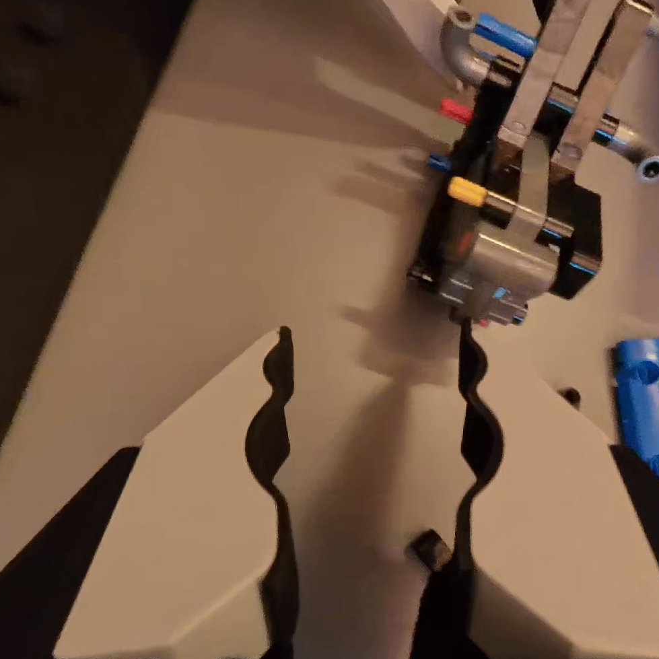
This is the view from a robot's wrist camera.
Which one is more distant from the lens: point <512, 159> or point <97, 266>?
point <97, 266>

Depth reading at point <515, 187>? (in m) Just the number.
0.137

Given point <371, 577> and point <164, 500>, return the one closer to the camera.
point <164, 500>

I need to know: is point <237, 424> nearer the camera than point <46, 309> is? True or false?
true

